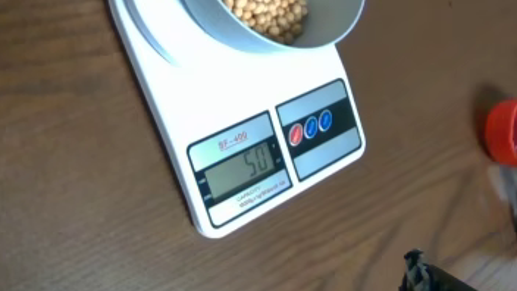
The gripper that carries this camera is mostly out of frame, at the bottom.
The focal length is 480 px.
Tell me the sideways distance I'd have to cover to line up with the scale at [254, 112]. Give it in mm. Leave out the unit. Use signs: + is right. 38
lateral offset of the display from the gripper fingers? Give it in mm. Leave out the unit. Count right as positive. 33
Estimate how much forward motion is left before the fingertips draw even with the scale. Give it in mm. Leave out the unit. 216
